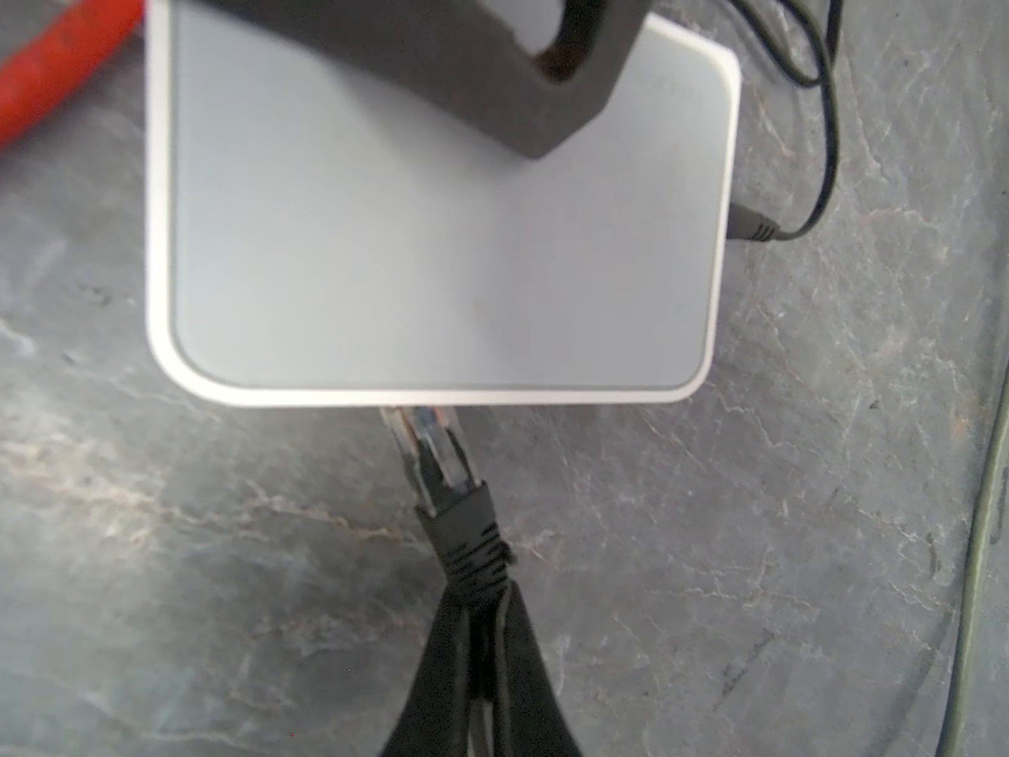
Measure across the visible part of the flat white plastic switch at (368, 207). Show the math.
Physical size: about 10.8 cm
Edge pixels: (145, 201), (727, 218)
Size in pixels = sqrt((727 - 145)^2 + (218 - 201)^2) = 582 px
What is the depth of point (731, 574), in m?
0.145
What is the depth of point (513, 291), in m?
0.078
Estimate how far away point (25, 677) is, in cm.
7.3
